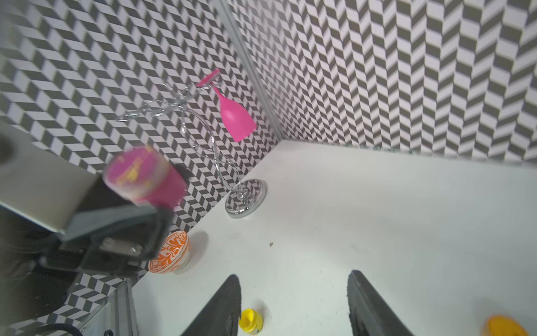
[request] Moving forward 0.76 inches along where it's aimed, does the hand stay short of the pink paint jar?
[reply] Yes.
[request] How far laterally do the gripper fingers have to travel to be aligned with the pink paint jar? (in inches) Number only. Positive means right.
[reply] -3.8
[request] In the wrist cam view, is the pink paint jar up or down from where the gripper points, and by how much? (in inches) Number only. Use signs: + is up.
[reply] +1.3
